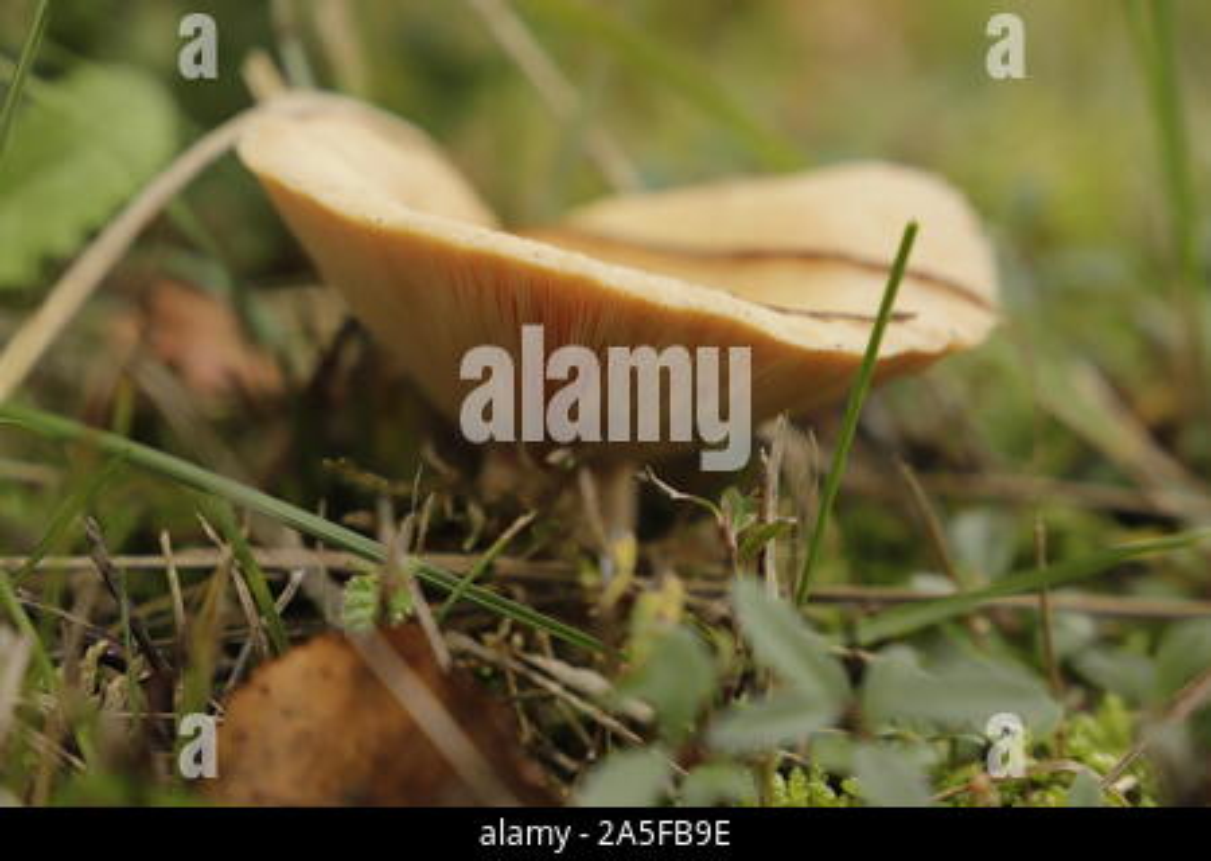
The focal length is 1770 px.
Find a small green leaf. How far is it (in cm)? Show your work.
Location: (789, 644)
Edges: (736, 582), (843, 703)
Apparent size = √((843 − 736)² + (703 − 582)²) = 162 px
Real size ≈ 1.4 cm
Distance = focal length × real size / apparent size = 1770 × 1.4 / 162 = 15.3 cm
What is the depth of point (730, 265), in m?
0.25
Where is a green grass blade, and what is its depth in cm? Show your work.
Location: (854, 413)
Edges: (797, 601), (913, 221)
Apparent size = √((913 − 797)² + (601 − 221)²) = 397 px
Real size ≈ 4.0 cm
Distance = focal length × real size / apparent size = 1770 × 4.0 / 397 = 17.8 cm
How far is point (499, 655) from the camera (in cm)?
18.5
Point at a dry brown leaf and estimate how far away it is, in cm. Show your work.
Location: (364, 733)
Edges: (224, 725), (518, 743)
Apparent size = √((518 − 224)² + (743 − 725)²) = 295 px
Real size ≈ 2.7 cm
Distance = focal length × real size / apparent size = 1770 × 2.7 / 295 = 16.2 cm
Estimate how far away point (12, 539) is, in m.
0.21
